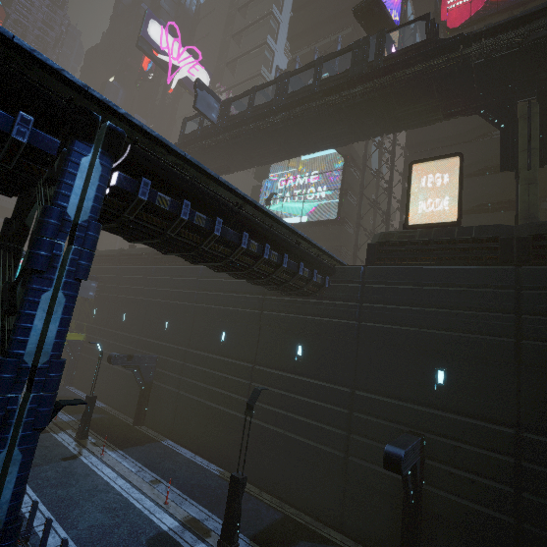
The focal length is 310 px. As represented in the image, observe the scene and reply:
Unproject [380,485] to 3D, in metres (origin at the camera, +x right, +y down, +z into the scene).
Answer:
(4.41, 8.79, 13.42)

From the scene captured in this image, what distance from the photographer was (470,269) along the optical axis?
13.5m

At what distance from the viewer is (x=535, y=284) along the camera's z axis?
12.2 m

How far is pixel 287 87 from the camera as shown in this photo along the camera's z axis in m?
23.2

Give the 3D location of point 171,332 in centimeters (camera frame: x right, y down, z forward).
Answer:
(-776, 442, 2345)

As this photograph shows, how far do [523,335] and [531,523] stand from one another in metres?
6.16

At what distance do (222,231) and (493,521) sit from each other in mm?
13591

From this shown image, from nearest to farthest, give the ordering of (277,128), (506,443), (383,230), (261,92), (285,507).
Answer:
(506,443) < (285,507) < (277,128) < (261,92) < (383,230)

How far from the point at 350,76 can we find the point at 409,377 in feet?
58.5

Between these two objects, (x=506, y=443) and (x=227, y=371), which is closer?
(x=506, y=443)

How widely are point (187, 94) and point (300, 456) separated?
217 feet

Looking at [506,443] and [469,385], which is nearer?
[506,443]

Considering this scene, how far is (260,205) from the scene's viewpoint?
10.7m

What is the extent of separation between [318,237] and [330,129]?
10.2m

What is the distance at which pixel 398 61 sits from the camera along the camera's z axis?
18033 millimetres

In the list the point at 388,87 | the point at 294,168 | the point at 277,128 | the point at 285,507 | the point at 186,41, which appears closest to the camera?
the point at 285,507

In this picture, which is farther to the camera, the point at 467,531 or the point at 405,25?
the point at 405,25

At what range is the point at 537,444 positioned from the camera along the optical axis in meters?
11.2

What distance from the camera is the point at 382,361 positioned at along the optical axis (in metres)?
14.7

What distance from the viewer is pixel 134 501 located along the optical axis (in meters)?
13.4

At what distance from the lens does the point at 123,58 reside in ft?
248

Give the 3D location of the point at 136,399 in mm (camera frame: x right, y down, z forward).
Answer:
(-10649, 9667, 23905)

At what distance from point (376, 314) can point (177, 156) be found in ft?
37.2
